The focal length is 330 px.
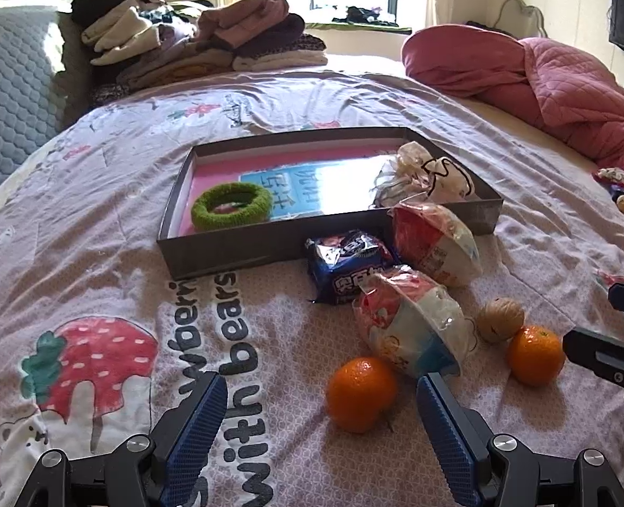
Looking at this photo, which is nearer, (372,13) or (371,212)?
(371,212)

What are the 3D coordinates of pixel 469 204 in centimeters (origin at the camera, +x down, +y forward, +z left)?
(-4.5, 25.8, -13.5)

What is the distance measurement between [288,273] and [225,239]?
53 mm

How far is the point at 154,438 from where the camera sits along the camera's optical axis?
71mm

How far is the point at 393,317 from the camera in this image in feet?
0.492

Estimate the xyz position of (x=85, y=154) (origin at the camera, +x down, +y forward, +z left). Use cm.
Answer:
(-20.2, 49.5, 43.0)

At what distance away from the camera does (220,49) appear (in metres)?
1.112

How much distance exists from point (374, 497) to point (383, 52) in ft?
10.586

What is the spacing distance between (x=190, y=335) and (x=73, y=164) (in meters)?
0.498

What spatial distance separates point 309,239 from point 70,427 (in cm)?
20.6

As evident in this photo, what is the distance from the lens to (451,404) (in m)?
0.086

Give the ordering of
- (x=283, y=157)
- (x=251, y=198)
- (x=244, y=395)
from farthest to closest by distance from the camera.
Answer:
(x=283, y=157)
(x=251, y=198)
(x=244, y=395)

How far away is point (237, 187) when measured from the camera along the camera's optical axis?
30.6 cm

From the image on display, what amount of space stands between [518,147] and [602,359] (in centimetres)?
53.8

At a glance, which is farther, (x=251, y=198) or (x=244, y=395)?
(x=251, y=198)

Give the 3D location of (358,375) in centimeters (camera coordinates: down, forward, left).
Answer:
(5.6, 14.3, -2.1)

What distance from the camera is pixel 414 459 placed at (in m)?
0.128

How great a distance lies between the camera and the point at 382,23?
2.476m

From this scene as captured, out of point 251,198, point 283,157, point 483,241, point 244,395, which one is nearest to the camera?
point 244,395

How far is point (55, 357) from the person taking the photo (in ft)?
0.547

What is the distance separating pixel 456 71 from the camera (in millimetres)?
777

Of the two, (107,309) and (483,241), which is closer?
(107,309)

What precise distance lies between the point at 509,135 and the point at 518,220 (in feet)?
1.296
